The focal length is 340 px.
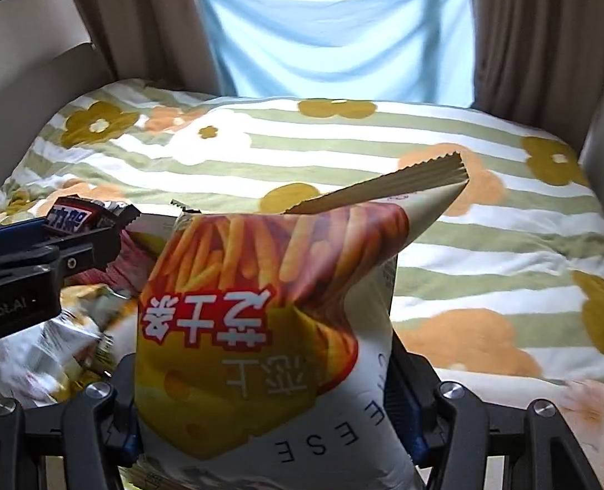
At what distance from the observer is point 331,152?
0.926 metres

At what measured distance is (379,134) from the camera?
0.962 meters

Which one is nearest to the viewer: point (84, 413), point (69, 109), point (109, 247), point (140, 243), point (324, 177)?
point (84, 413)

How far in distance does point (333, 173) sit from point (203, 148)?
1.353 ft

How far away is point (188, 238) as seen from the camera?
3.37 inches

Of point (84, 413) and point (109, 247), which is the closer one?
point (84, 413)

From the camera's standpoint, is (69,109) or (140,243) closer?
(140,243)

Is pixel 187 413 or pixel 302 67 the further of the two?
pixel 302 67

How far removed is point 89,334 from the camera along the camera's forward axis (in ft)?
0.812

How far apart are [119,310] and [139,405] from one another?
305 millimetres

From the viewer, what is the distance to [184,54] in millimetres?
1265

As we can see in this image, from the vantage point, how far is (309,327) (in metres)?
0.066

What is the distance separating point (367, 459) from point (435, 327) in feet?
1.685

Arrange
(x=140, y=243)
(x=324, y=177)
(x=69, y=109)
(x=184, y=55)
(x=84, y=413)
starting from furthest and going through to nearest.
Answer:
1. (x=184, y=55)
2. (x=69, y=109)
3. (x=324, y=177)
4. (x=140, y=243)
5. (x=84, y=413)

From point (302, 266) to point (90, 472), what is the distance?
0.204 ft

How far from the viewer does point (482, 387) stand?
31.3 cm

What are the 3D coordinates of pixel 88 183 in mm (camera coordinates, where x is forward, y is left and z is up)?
(862, 630, 180)

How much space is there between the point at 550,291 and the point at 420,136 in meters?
0.592

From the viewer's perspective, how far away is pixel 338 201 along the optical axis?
109 millimetres

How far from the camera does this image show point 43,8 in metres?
0.870

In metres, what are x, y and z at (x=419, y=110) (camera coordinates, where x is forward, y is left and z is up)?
(1.035, -0.398, 0.442)

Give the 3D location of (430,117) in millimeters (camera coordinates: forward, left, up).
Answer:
(1005, -424, 407)

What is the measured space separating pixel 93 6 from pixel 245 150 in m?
1.052
